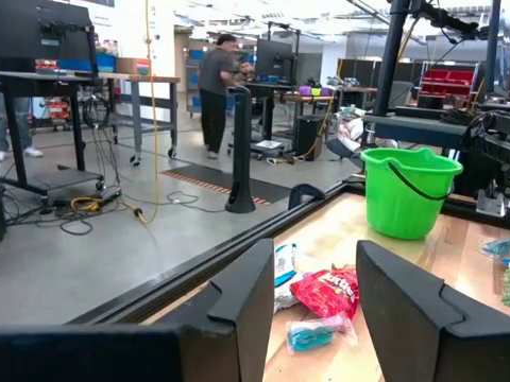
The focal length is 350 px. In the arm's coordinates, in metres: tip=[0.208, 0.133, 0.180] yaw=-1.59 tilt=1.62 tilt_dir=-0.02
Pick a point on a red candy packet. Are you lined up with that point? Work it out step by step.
Red candy packet: pixel (326, 291)
Where the gripper would land if lowered straight down: below the picture
Error right in the picture ≈ 0.043 m
Error up in the picture ≈ 0.235 m
Picture right, in the arm's axes = (cos(yaw), sin(yaw)) = (cos(-1.59), sin(-1.59)) = (-0.019, -1.000)
Picture up, in the arm's axes = (-sin(yaw), cos(yaw)) = (1.000, -0.019)
Move = error right × picture right + error up × picture up = 0.043 × (-0.019, -1.000) + 0.235 × (1.000, -0.019) = (0.234, -0.047) m
Target = tip + move = (0.208, 0.133) + (0.234, -0.047) = (0.442, 0.086) m
Length of the move = √(0.234² + (-0.047)²) = 0.239 m
Lined up (within 0.02 m)? 0.239 ≥ 0.02, so no
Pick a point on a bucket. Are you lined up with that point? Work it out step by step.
Bucket: pixel (408, 174)
Where the gripper would land if lowered straight down: below the picture
Error right in the picture ≈ 0.178 m
Error up in the picture ≈ 0.405 m
Picture right, in the arm's axes = (cos(yaw), sin(yaw)) = (cos(-1.59), sin(-1.59)) = (-0.019, -1.000)
Picture up, in the arm's axes = (-sin(yaw), cos(yaw)) = (1.000, -0.019)
Move = error right × picture right + error up × picture up = 0.178 × (-0.019, -1.000) + 0.405 × (1.000, -0.019) = (0.402, -0.186) m
Target = tip + move = (0.208, 0.133) + (0.402, -0.186) = (0.610, -0.053) m
Length of the move = √(0.402² + (-0.186)²) = 0.443 m
Lined up (within 0.02 m)? 0.443 ≥ 0.02, so no
